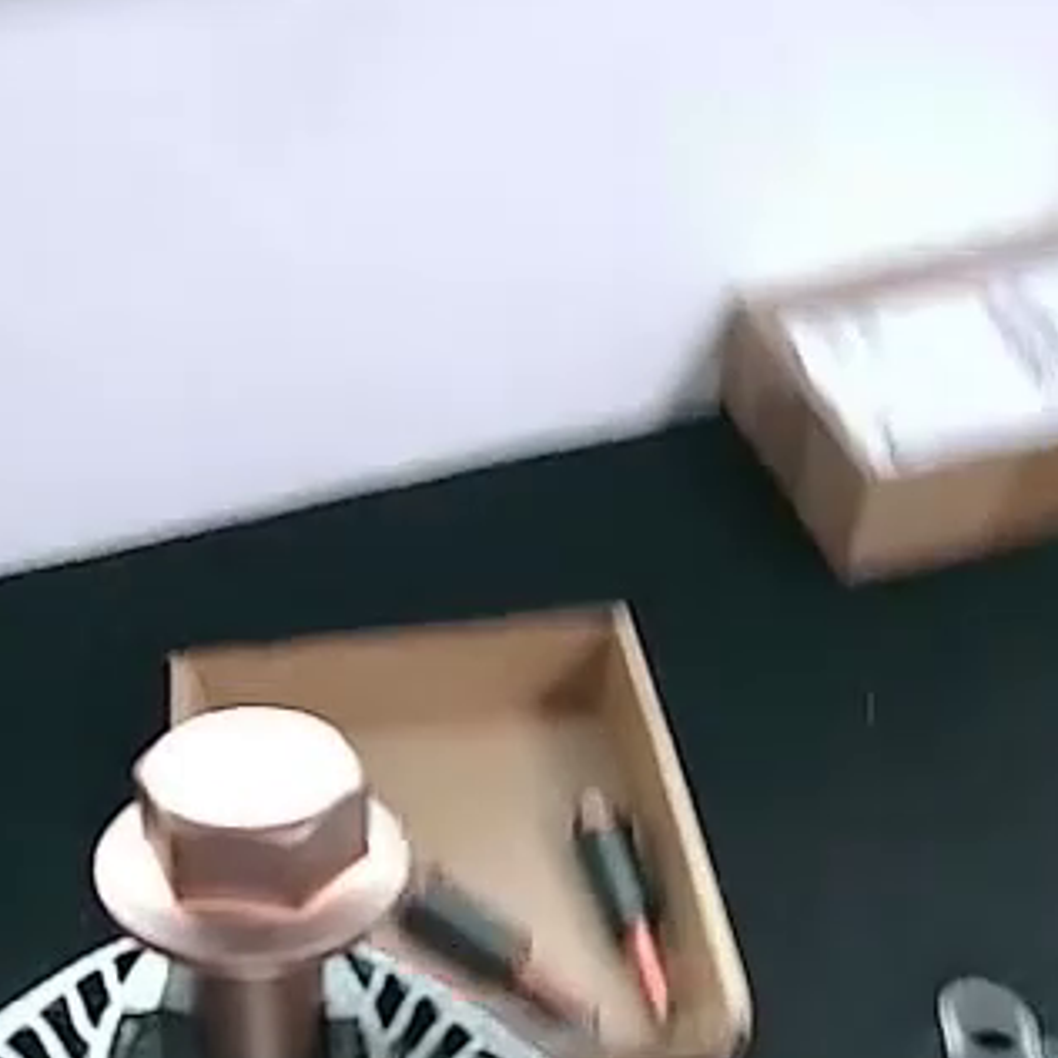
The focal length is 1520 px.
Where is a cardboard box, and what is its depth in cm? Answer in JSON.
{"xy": [885, 523], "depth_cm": 58.6}
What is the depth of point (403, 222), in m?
0.535
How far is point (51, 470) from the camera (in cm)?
55.6
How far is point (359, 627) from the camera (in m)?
0.574
